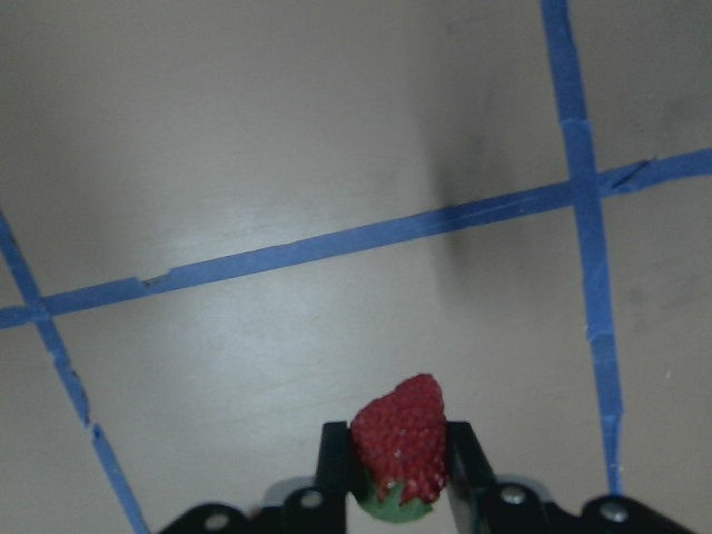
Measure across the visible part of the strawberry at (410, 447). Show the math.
Actual span ≈ 2.4 cm
Edges: (356, 453), (446, 444)
Span in pixels = √((446 - 356)² + (453 - 444)²) = 90 px
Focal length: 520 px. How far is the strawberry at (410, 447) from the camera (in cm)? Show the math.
Distance from the camera = focal length · actual span / span in pixels = 520 · 2.4 / 90 = 13.9 cm
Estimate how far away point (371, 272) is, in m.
0.217
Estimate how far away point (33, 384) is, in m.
0.254
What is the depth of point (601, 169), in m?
0.193
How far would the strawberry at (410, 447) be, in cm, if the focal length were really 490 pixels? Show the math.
Distance from the camera = focal length · actual span / span in pixels = 490 · 2.4 / 90 = 13.1 cm
